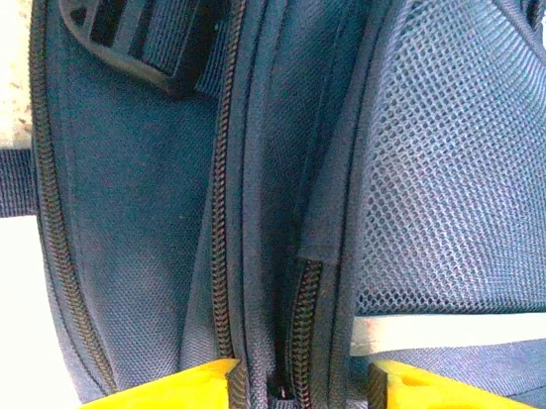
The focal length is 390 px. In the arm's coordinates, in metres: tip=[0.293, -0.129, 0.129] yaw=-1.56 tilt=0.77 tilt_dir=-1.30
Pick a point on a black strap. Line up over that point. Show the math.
Black strap: at (9, 178)
Where the gripper would land: (306, 378)
Gap right in the image ≈ -0.040 m
Gap up in the image ≈ 0.041 m
Image right, in the arm's axes = (cos(yaw), sin(yaw)) = (cos(-1.56), sin(-1.56)) = (0.011, -1.000)
Image up, in the arm's axes = (-sin(yaw), cos(yaw)) = (1.000, 0.011)
Move = gap right × image right + gap up × image up = -0.040 × (0.011, -1.000) + 0.041 × (1.000, 0.011) = (0.041, 0.040) m
Goal = tip + move = (0.293, -0.129) + (0.041, 0.040) = (0.334, -0.089) m
Length of the move = √(0.041² + 0.040²) = 0.057 m
Already lined up (within 0.02 m)? 0.057 ≥ 0.02, so no
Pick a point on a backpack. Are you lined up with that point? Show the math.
Backpack: at (308, 190)
Where the gripper would land: (306, 378)
Gap right in the image ≈ 0.011 m
Gap up in the image ≈ 0.044 m
Image right, in the arm's axes = (cos(yaw), sin(yaw)) = (cos(-1.56), sin(-1.56)) = (0.011, -1.000)
Image up, in the arm's axes = (-sin(yaw), cos(yaw)) = (1.000, 0.011)
Move = gap right × image right + gap up × image up = 0.011 × (0.011, -1.000) + 0.044 × (1.000, 0.011) = (0.044, -0.011) m
Goal = tip + move = (0.293, -0.129) + (0.044, -0.011) = (0.337, -0.140) m
Length of the move = √(0.044² + (-0.011)²) = 0.045 m
Lined up (within 0.02 m)? 0.045 ≥ 0.02, so no
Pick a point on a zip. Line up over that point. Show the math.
Zip: at (304, 306)
Where the gripper would land: (306, 378)
Gap right in the image ≈ 0.001 m
Gap up in the image ≈ 0.019 m
Image right, in the arm's axes = (cos(yaw), sin(yaw)) = (cos(-1.56), sin(-1.56)) = (0.011, -1.000)
Image up, in the arm's axes = (-sin(yaw), cos(yaw)) = (1.000, 0.011)
Move = gap right × image right + gap up × image up = 0.001 × (0.011, -1.000) + 0.019 × (1.000, 0.011) = (0.019, -0.001) m
Goal = tip + move = (0.293, -0.129) + (0.019, -0.001) = (0.312, -0.130) m
Length of the move = √(0.019² + (-0.001)²) = 0.019 m
Already lined up (within 0.02 m)? 0.019 < 0.02, so yes
